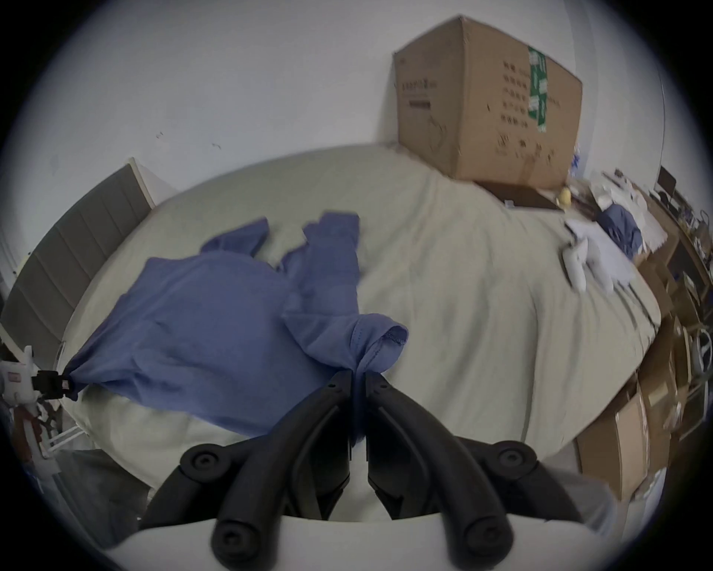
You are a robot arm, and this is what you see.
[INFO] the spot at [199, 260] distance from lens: 28.0 centimetres
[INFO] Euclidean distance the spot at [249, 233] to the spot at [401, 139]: 89.5 centimetres
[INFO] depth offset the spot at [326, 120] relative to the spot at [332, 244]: 51.3 centimetres
